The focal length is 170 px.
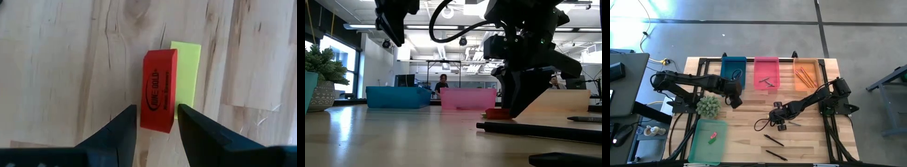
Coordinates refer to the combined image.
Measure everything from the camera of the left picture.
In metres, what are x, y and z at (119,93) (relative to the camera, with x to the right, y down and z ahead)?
(-0.018, 0.006, 0.105)

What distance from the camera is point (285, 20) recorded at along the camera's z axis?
116mm

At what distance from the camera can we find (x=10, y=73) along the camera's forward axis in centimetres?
9.9

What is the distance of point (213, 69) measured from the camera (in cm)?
11.1

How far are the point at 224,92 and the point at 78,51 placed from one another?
0.095 m

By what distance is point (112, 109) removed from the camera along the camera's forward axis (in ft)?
0.344

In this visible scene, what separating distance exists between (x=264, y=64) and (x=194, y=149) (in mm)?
78

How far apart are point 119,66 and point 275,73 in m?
0.103

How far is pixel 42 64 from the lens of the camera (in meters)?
0.100

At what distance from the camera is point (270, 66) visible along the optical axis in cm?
11.5

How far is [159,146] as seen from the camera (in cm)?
10.8

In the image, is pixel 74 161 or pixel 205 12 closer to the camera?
pixel 74 161

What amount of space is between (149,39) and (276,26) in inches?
3.38

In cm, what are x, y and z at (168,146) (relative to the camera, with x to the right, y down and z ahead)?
(1.2, 3.9, 10.8)

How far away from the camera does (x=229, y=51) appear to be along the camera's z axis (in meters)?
0.112

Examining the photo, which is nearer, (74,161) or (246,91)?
(74,161)
